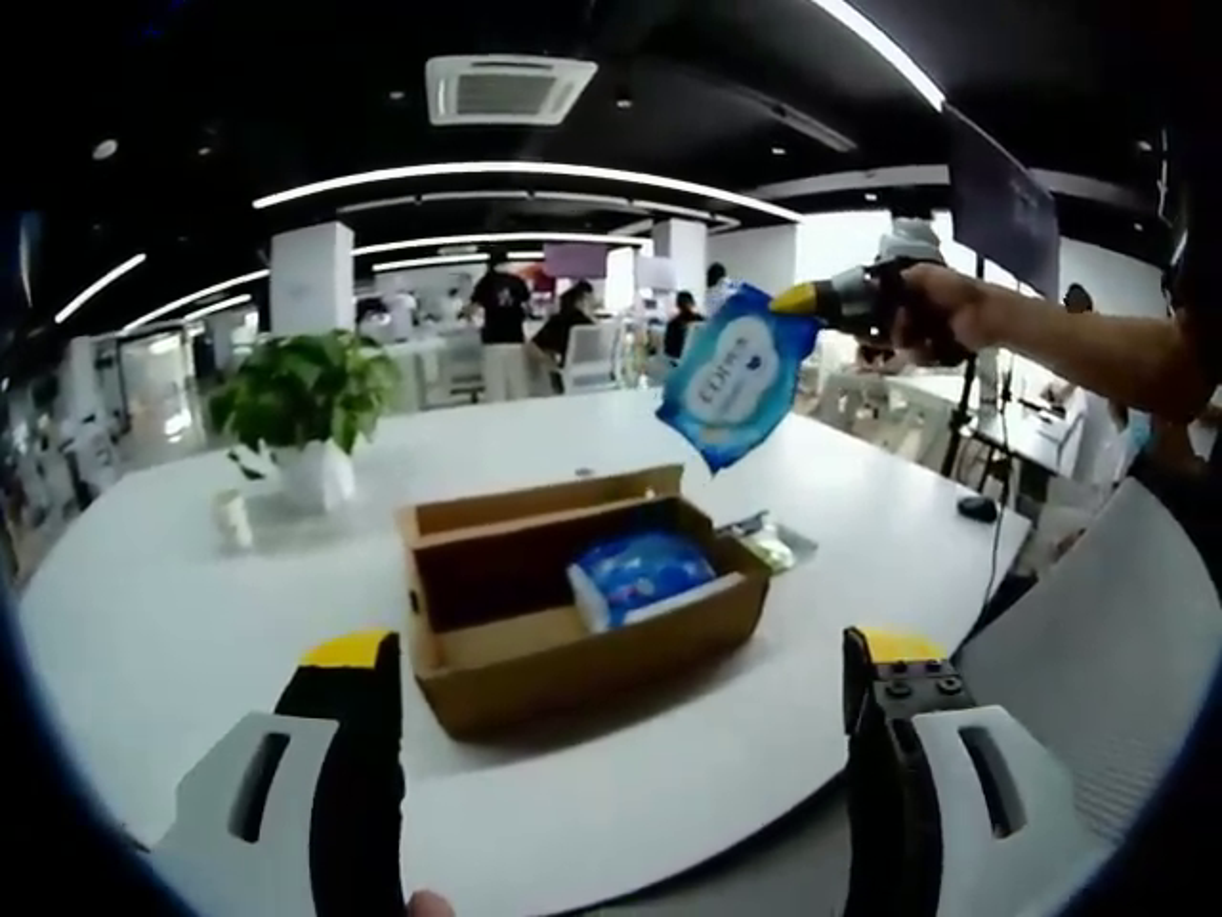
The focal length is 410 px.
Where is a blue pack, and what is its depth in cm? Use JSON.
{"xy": [732, 390], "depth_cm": 36.9}
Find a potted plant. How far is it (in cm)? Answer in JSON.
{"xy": [298, 371], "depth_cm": 39.3}
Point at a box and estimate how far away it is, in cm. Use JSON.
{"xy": [472, 639], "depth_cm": 33.8}
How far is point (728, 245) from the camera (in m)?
6.422
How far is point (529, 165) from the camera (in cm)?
337.8
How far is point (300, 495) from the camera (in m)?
0.512
